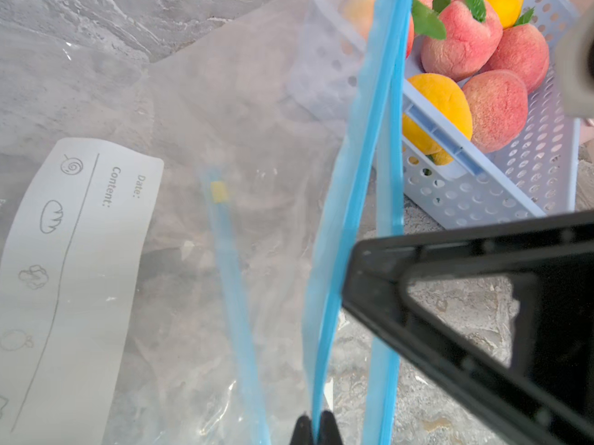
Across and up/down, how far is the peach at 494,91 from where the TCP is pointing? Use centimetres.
right: 16.3 and up: 8.4
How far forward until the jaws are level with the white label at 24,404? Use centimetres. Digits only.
3.8
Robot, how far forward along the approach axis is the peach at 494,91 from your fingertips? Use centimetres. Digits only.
24.7
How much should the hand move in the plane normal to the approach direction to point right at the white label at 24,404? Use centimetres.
left: 14.0 and down: 4.0
